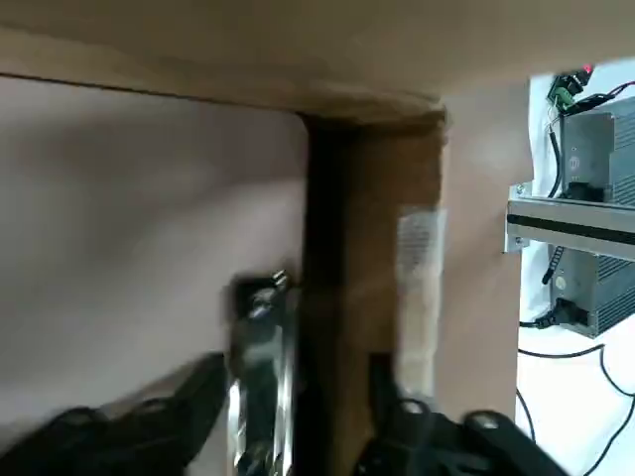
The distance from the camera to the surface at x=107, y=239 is 14.2 centimetres.
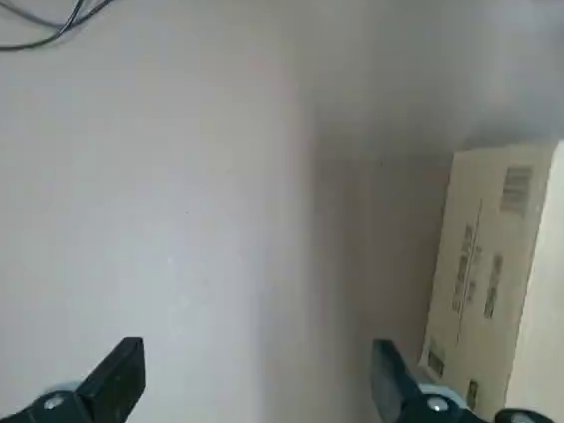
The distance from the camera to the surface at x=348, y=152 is 58.1 centimetres.
